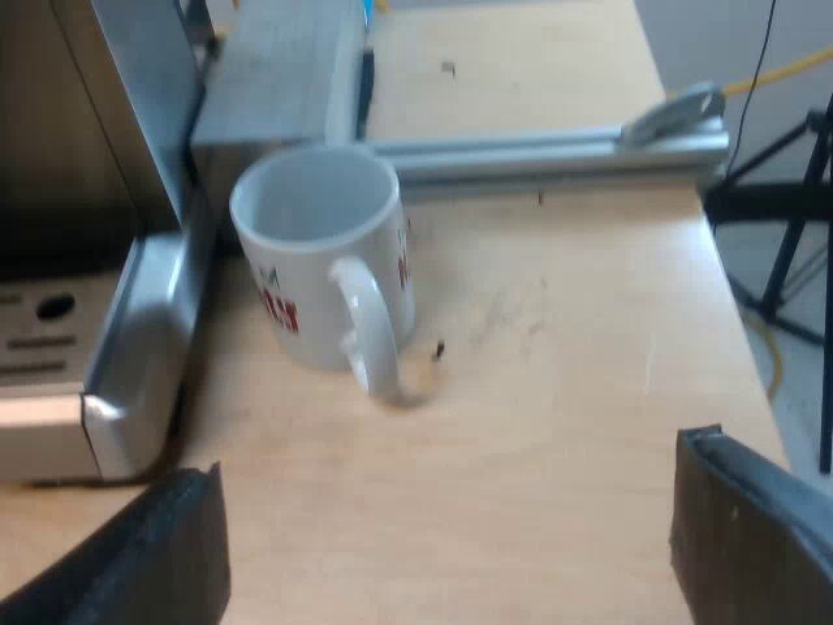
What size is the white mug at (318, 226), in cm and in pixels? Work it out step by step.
Real size ≈ 11.5 cm
Edge pixels: (305, 148), (344, 367)
Size in pixels = √((344 - 305)² + (367 - 148)²) = 222 px
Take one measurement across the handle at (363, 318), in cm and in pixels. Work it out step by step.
Real size ≈ 7.0 cm
Edge pixels: (353, 257), (377, 396)
Size in pixels = √((377 - 353)² + (396 - 257)²) = 141 px
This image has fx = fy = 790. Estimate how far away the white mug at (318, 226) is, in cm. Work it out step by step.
Distance from the camera = focal length × real size / size in pixels = 790 × 11.5 / 222 = 40.9 cm
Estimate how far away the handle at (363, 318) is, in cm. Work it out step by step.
Distance from the camera = focal length × real size / size in pixels = 790 × 7.0 / 141 = 39.2 cm
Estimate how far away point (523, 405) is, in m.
0.401
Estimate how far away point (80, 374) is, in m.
0.362
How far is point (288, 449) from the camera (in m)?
0.393
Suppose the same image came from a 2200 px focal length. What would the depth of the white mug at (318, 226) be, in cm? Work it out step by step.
Distance from the camera = focal length × real size / size in pixels = 2200 × 11.5 / 222 = 114.0 cm
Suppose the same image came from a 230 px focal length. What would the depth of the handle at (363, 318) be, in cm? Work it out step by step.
Distance from the camera = focal length × real size / size in pixels = 230 × 7.0 / 141 = 11.4 cm
